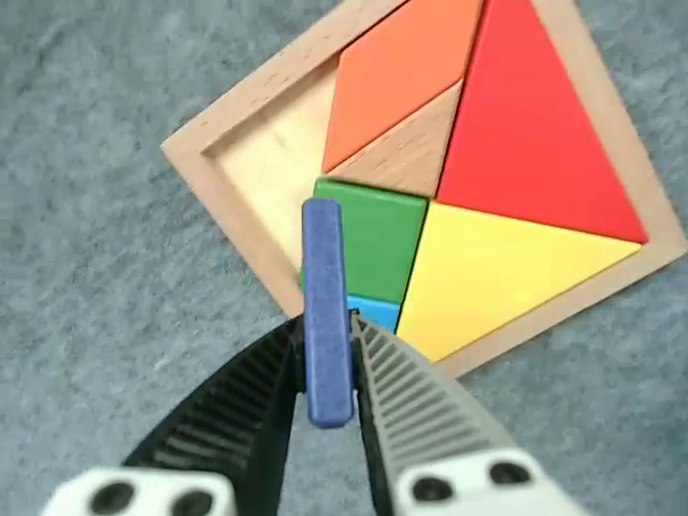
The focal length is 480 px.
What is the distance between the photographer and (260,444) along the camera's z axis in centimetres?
8.6

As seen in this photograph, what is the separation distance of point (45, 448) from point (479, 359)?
0.179 metres

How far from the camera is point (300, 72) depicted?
0.142 m

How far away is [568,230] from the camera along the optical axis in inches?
6.01

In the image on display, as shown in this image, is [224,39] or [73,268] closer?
[224,39]

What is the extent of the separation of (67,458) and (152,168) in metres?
0.131

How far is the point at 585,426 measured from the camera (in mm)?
186

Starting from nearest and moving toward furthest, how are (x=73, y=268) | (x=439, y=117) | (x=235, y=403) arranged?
(x=235, y=403) → (x=439, y=117) → (x=73, y=268)

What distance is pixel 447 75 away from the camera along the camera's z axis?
5.48 inches

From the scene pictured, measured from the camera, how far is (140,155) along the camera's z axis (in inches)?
6.33

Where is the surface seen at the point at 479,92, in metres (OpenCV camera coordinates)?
(0.039, -0.048, 0.141)

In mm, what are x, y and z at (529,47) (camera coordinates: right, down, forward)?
(52, -59, 136)

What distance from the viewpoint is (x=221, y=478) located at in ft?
0.243

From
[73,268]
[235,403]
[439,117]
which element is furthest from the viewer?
[73,268]

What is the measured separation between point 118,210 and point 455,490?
14.3cm

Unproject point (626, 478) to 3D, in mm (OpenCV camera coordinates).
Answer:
(112, 88, 193)

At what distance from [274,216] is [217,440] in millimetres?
90

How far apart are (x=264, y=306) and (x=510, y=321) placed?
86mm

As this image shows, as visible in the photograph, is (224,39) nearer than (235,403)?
No

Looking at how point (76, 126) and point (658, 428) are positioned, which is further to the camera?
point (658, 428)

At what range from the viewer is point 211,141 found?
149 millimetres

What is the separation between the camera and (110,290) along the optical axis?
0.177 m

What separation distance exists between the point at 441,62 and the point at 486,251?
0.059m
